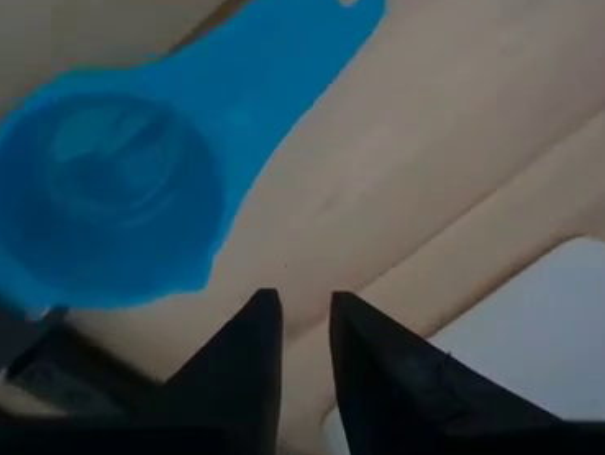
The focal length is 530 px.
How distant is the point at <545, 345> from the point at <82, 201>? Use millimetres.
197 mm

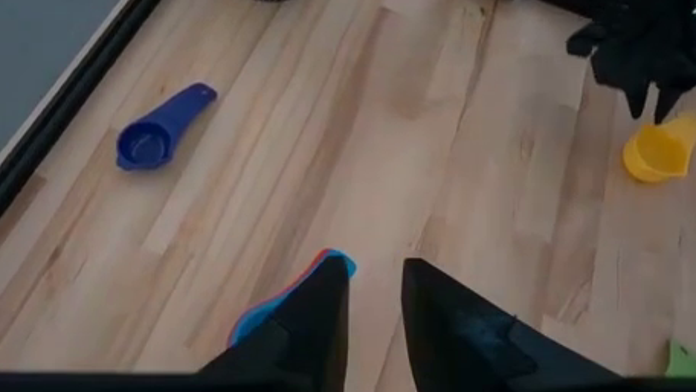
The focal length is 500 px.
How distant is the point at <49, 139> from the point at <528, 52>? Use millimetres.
573 mm

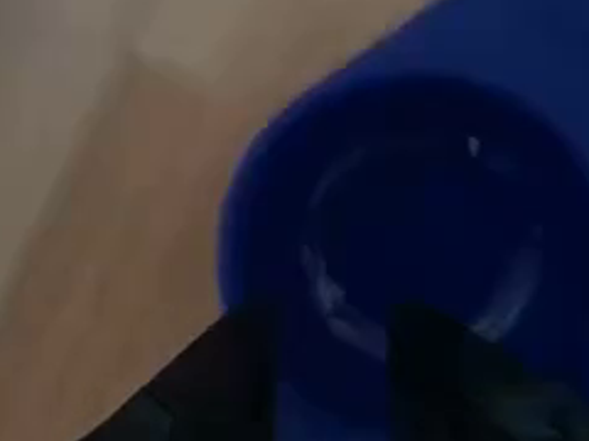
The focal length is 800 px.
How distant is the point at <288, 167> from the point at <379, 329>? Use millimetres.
28 mm

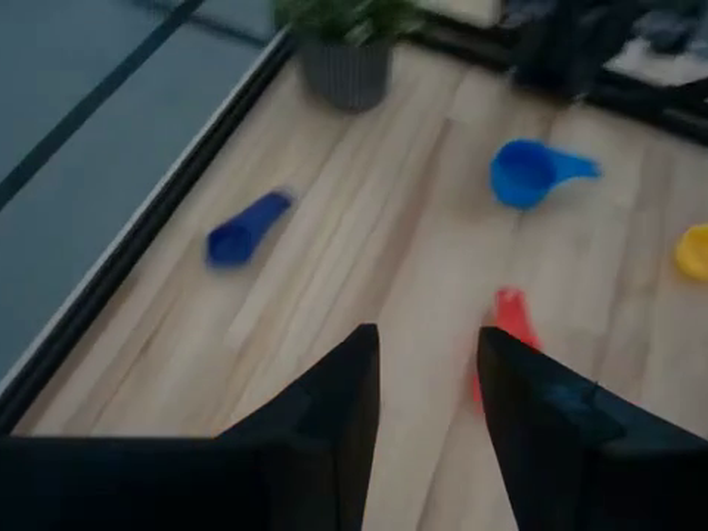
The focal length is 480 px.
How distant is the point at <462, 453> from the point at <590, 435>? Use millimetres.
444 mm

